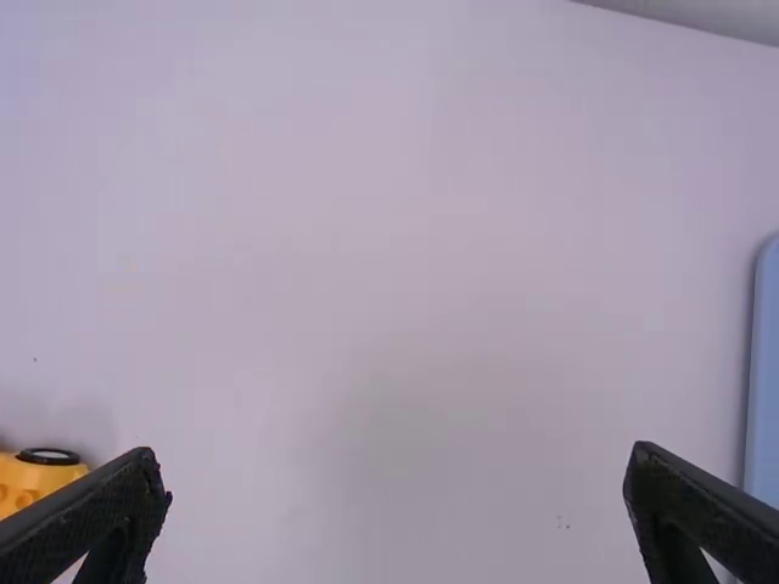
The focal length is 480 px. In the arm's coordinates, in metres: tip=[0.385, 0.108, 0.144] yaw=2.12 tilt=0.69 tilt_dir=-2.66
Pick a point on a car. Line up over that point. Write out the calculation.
Car: pixel (33, 477)
Where the gripper would land: (379, 434)
Gap right in the image: about -0.167 m
Gap up in the image: about -0.018 m
Image right, in the arm's axes = (cos(yaw), sin(yaw)) = (cos(2.12), sin(2.12)) = (-0.522, 0.853)
Image up, in the arm's axes = (-sin(yaw), cos(yaw)) = (-0.853, -0.522)
Move = gap right * image right + gap up * image up = -0.167 * (-0.522, 0.853) + (-0.018) * (-0.853, -0.522) = (0.103, -0.133) m
Goal = tip + move = (0.385, 0.108) + (0.103, -0.133) = (0.488, -0.025) m
Length of the move = sqrt(0.103^2 + (-0.133)^2) = 0.168 m
Already lined up (within 0.02 m)? 0.168 >= 0.02, so no
